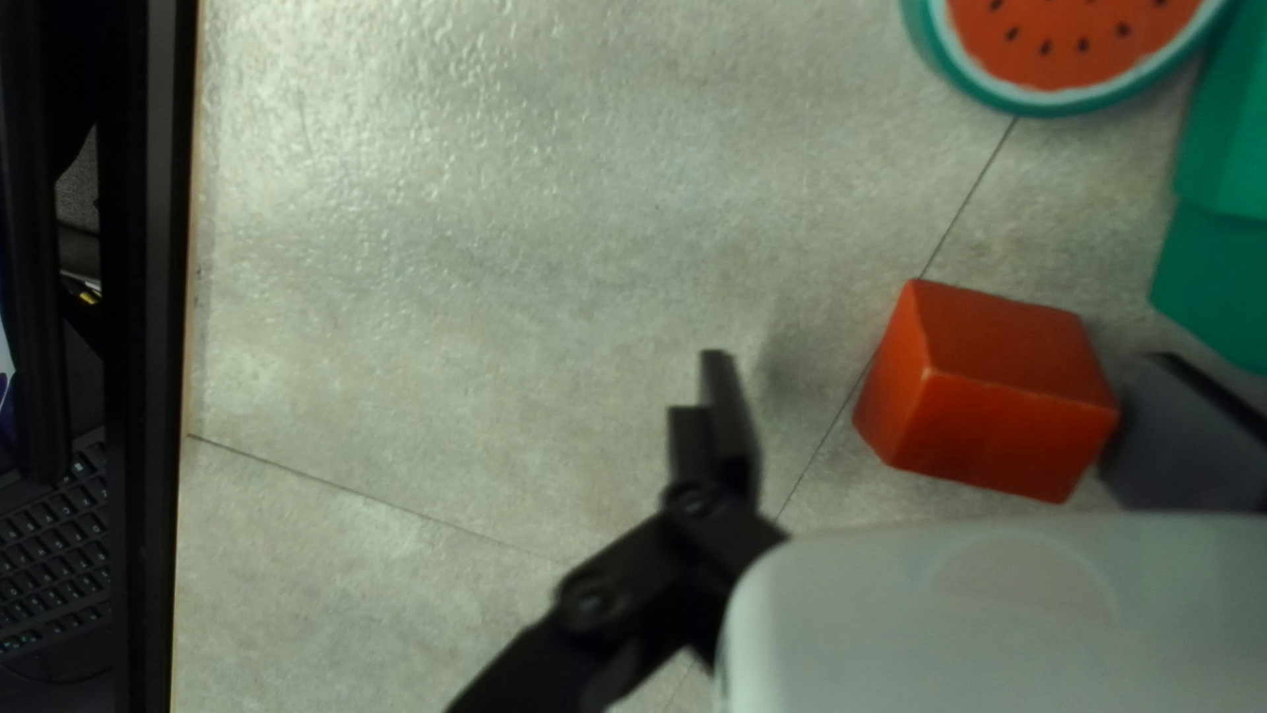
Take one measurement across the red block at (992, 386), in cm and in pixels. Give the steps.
Actual size ≈ 4.3 cm
Opposite edges: (971, 484), (1012, 300)
Size in pixels = √((1012 - 971)² + (484 - 300)²) = 189 px
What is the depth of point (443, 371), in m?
0.187
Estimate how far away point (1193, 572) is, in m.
0.074
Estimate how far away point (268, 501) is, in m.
0.217
